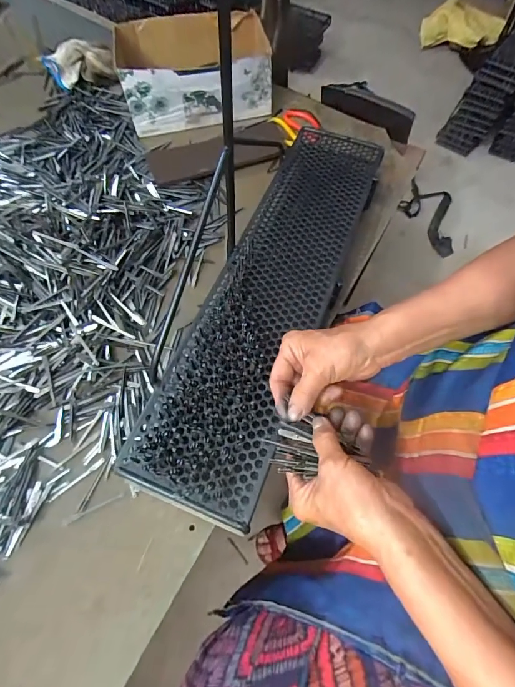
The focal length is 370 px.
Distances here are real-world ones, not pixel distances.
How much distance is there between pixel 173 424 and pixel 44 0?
52.31 inches

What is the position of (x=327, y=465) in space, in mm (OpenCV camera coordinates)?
(56, 98, 304)

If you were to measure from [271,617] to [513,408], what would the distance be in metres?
0.31

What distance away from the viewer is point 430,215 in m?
1.34

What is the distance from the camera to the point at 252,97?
711 millimetres

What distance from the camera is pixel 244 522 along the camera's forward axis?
34.8 centimetres

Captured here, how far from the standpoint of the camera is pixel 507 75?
4.018ft

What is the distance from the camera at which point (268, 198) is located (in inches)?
21.84

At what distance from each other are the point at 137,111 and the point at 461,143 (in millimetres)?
1357

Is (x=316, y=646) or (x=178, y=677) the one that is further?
(x=178, y=677)

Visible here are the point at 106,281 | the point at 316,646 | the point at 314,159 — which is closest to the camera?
the point at 316,646

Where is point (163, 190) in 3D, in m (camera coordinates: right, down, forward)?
(-0.166, -0.270, 0.638)

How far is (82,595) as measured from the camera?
377 mm

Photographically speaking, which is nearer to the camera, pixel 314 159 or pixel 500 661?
pixel 500 661

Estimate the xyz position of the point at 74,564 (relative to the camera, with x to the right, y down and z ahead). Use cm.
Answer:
(-18.9, 22.7, 38.8)

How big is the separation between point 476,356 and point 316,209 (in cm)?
31.3

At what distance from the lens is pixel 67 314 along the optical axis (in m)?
0.51

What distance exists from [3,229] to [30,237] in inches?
2.56

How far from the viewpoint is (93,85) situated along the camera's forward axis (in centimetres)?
78.9

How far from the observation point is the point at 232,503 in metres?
0.35

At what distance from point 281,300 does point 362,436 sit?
0.19 metres

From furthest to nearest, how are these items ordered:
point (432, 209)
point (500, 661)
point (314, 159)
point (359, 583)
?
point (432, 209), point (314, 159), point (359, 583), point (500, 661)

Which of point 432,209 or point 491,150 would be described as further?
point 491,150
